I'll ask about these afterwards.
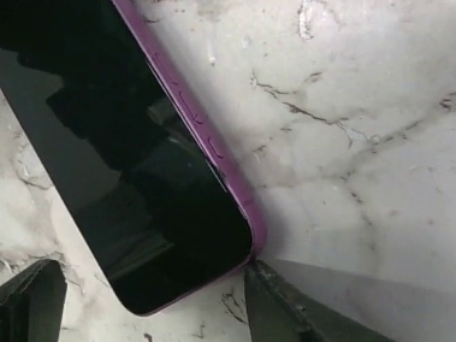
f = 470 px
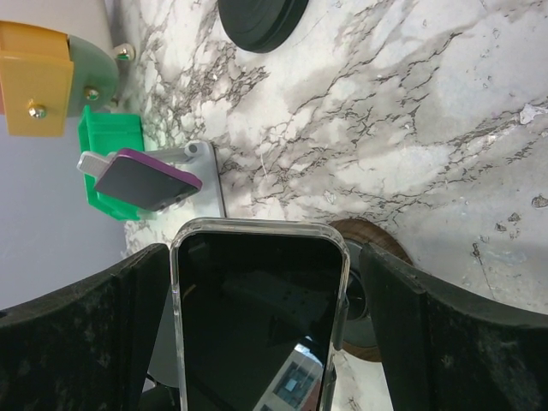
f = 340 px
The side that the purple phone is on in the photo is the left.
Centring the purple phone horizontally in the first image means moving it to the right.
